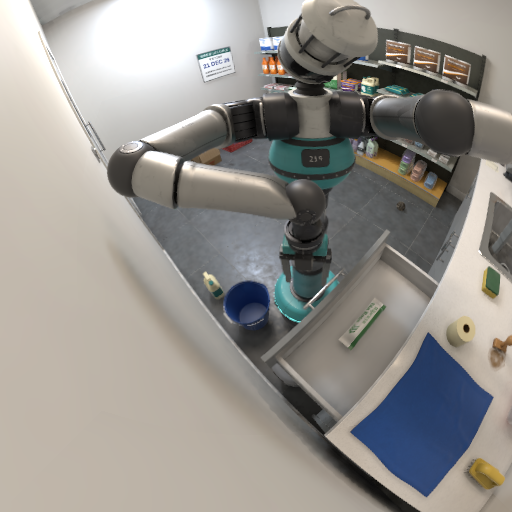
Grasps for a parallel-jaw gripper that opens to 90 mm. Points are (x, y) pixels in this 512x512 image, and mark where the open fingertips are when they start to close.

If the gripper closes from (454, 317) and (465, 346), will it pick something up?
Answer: Yes

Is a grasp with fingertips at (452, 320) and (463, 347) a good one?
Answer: Yes

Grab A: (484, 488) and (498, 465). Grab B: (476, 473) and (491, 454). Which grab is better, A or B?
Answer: A

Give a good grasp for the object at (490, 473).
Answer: [[479, 485], [496, 462]]

